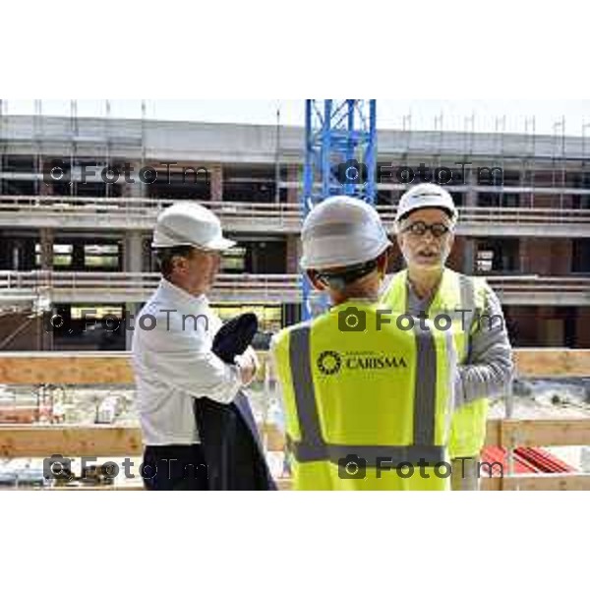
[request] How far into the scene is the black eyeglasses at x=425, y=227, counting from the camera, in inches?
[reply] 140.6 inches
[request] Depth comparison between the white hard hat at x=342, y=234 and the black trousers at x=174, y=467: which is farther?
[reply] the black trousers
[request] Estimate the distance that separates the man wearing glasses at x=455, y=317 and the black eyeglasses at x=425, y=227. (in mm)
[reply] 307 millimetres
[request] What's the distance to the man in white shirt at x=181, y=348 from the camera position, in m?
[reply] 3.371 metres
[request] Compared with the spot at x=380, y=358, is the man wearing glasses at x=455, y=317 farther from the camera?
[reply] yes
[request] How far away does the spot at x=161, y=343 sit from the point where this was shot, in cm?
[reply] 338.9 centimetres
